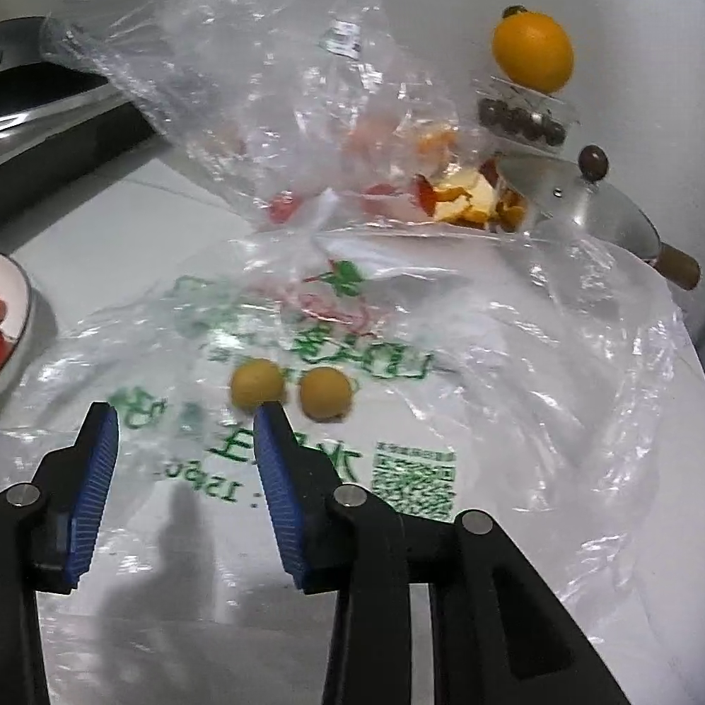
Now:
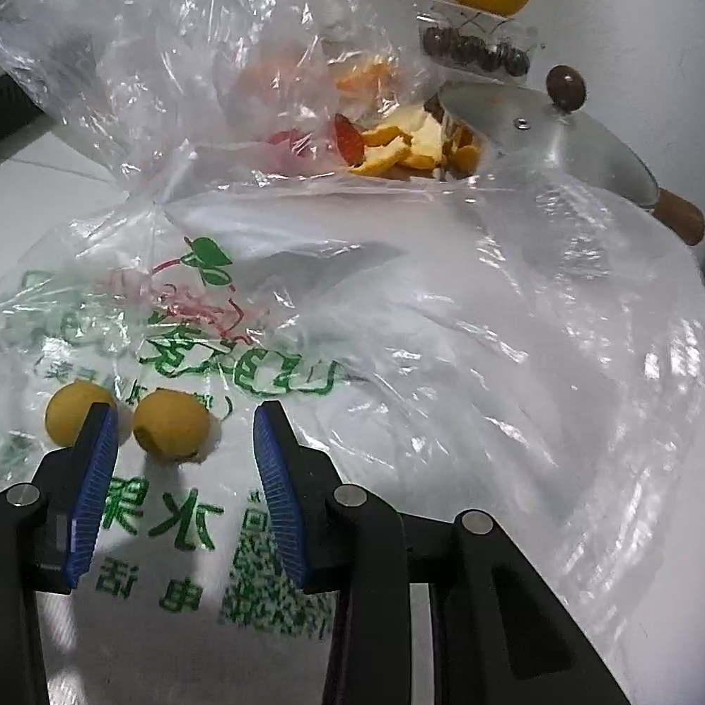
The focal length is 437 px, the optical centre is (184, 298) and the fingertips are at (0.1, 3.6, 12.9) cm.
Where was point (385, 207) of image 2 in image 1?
[469, 247]
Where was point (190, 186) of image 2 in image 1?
[332, 222]
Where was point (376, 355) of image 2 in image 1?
[459, 350]
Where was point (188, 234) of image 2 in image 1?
[332, 257]
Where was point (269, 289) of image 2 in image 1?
[390, 301]
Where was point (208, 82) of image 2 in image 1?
[330, 139]
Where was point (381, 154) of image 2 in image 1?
[449, 208]
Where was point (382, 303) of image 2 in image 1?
[463, 315]
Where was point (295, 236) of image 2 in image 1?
[408, 264]
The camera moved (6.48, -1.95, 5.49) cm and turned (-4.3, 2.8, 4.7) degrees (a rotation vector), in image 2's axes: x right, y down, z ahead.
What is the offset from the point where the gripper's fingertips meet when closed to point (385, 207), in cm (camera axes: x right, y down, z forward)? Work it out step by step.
Same point in image 1: (469, 247)
Lens distortion: too large to triangulate
Estimated depth ~ 12.6 cm
Right of the camera ~ 6.4 cm
Down from the camera ~ -2.9 cm
From the fingertips = (right, down, depth) - fingertips = (6.4, -2.9, 12.6) - (0.1, 3.6, 12.9) = (6.3, -6.5, -0.3) cm
Between the fingers? no
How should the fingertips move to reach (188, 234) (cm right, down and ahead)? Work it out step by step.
Same point in image 1: (332, 257)
Lens distortion: small
With the camera's turn undone = (332, 257) rotated by (4.3, -2.8, -4.7) degrees = (305, 213)
Shift in x = 305 - 188 = 117 px
Pixels from centre = 305 - 184 = 121 px
Depth = (focal length * move right - pixels from centre * move ahead) / shift = (437 * 6.48 - 121 * 5.49) / 117 = (2831.76 - 664.29) / 117 = 2167.47 / 117 = 18.5 cm
Right of the camera = (x - centre x) * depth / focal length = (188 - 184) * 18.5 / 437 = 0.2 cm
Down from the camera = (y - centre y) * depth / focal length = (234 - 298) * 18.5 / 437 = -2.7 cm
From the fingertips = (right, down, depth) - fingertips = (0.2, -2.7, 18.5) - (0.1, 3.6, 12.9) = (0.1, -6.3, 5.6) cm
Between the fingers? no
